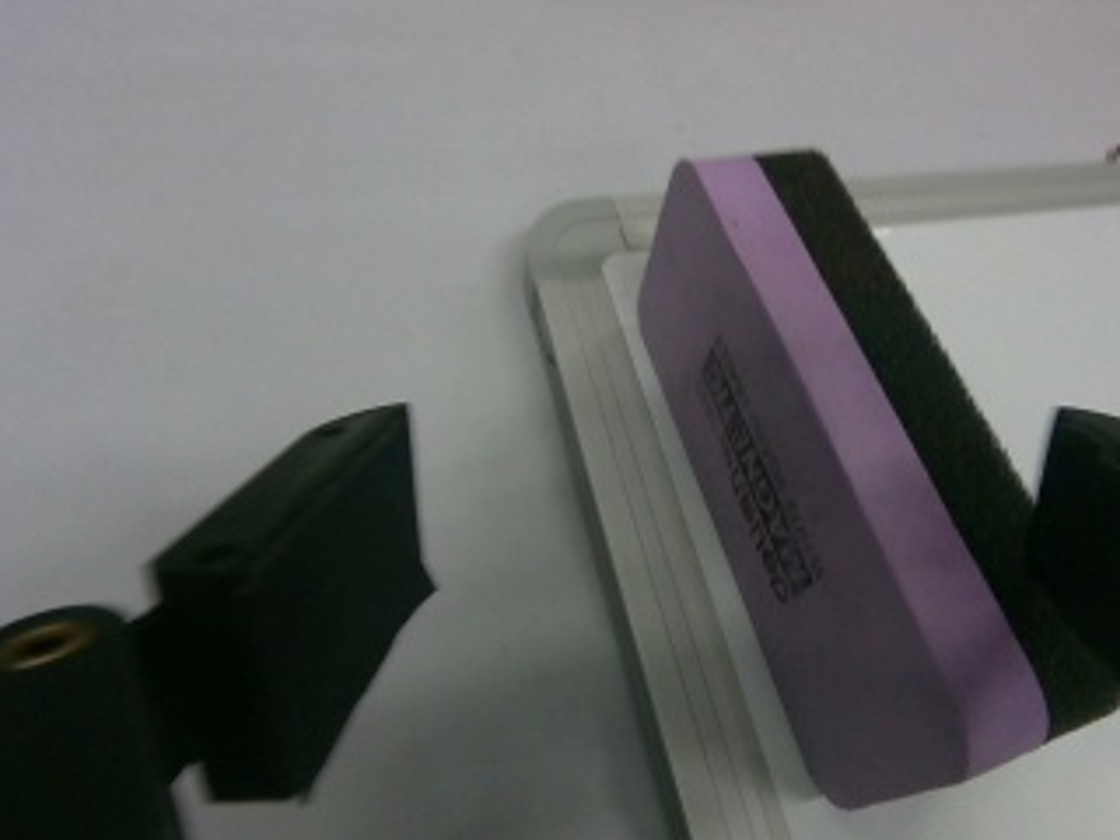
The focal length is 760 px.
(1) Sorting the image centre and the purple eraser by x ascending, which comes first, the object or the centre?
Solution: the centre
(2) If this photo were rotated 180 degrees, which side would the purple eraser be on, left or right?
Solution: left
